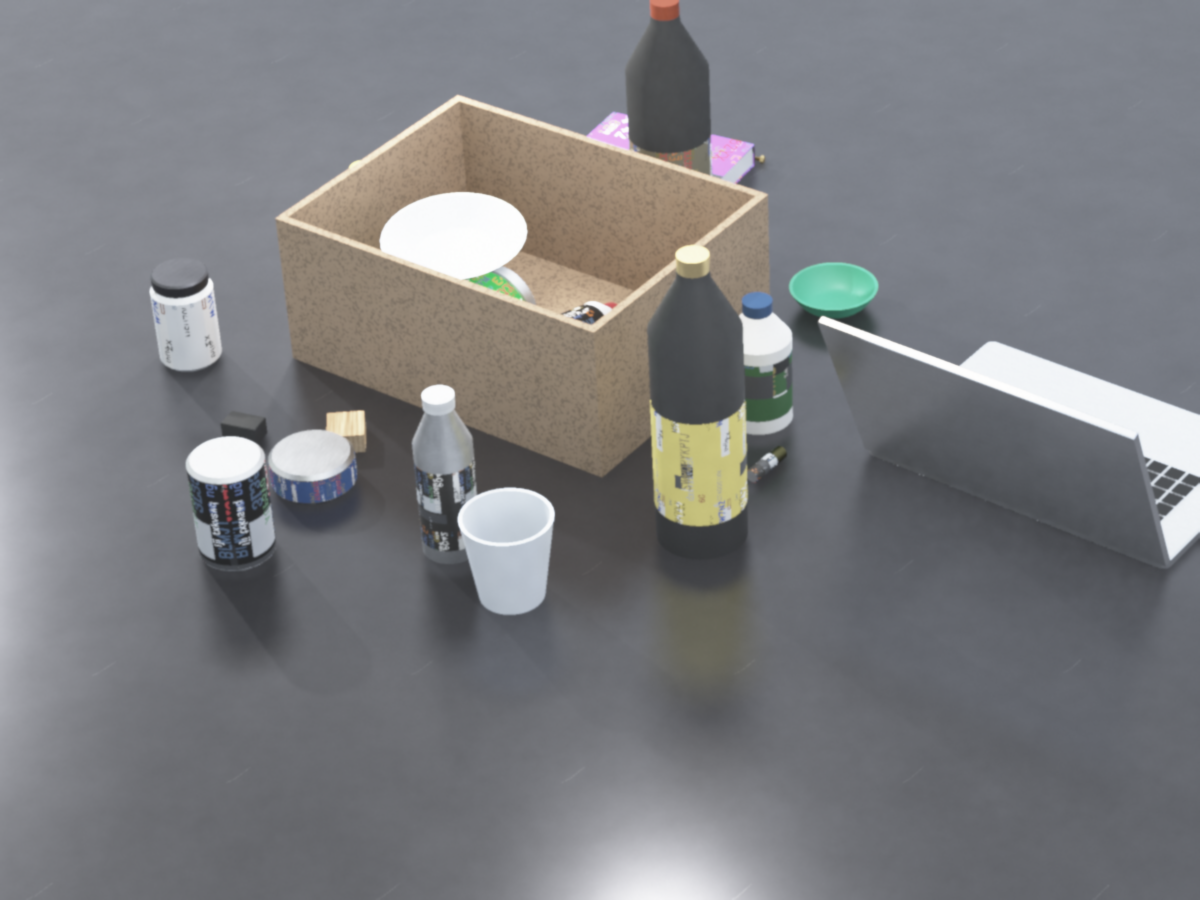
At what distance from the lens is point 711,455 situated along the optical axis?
283.7 centimetres

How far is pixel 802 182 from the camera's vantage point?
11.373ft

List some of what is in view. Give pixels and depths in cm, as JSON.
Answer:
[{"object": "bottle", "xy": [698, 415], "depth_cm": 281.0}, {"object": "bowl", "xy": [833, 289], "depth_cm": 327.1}]

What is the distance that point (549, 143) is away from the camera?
10.684 feet

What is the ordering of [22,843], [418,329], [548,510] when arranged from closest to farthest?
[22,843] < [548,510] < [418,329]

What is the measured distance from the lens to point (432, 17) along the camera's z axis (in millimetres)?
3838

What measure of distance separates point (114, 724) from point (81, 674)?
0.270ft

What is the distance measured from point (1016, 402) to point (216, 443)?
0.751 m

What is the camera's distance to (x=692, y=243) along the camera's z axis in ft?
10.510

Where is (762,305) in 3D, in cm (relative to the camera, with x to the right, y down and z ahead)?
(15.9, -14.1, 300.8)

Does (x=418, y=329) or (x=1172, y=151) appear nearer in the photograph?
(x=418, y=329)

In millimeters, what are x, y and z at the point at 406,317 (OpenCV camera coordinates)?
(-193, -132, 3078)

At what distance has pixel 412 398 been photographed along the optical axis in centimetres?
313.6

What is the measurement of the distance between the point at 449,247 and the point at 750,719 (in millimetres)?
710

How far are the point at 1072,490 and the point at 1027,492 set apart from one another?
0.066 metres

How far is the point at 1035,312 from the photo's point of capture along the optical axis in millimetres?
3226

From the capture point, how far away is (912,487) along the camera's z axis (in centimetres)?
298.3

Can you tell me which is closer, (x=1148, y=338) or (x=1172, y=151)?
(x=1148, y=338)
